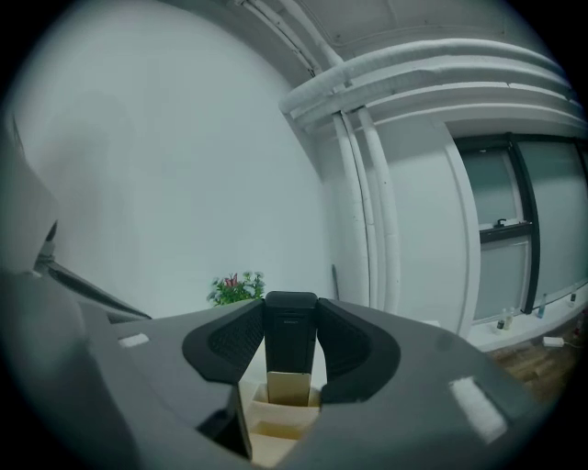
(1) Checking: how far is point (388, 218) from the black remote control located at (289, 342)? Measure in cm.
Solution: roughly 85.0 cm
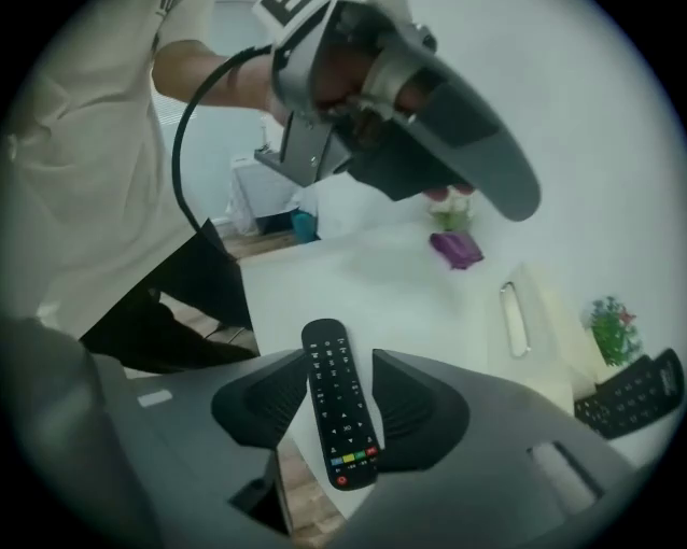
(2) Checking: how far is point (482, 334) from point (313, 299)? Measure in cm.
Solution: roughly 26.0 cm
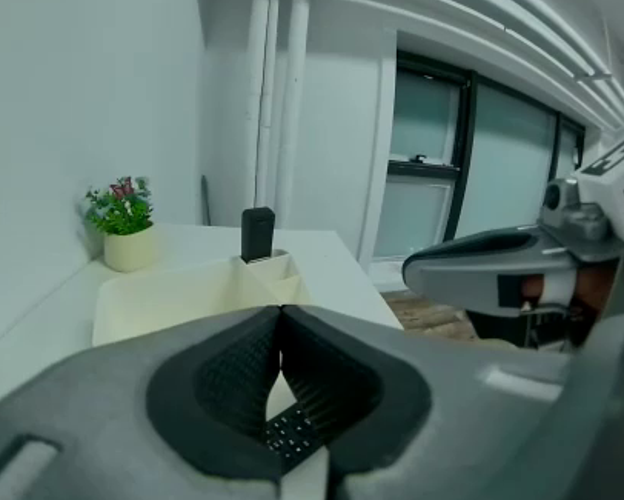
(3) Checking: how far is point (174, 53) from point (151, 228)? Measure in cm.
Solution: roughly 71.2 cm
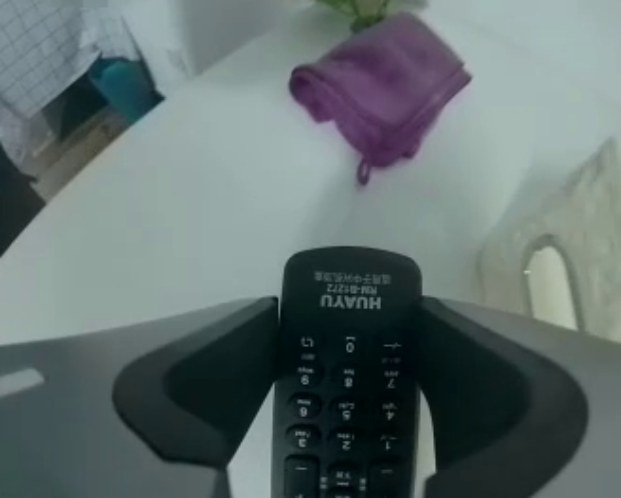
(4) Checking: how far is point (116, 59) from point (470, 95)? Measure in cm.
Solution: roughly 150.3 cm
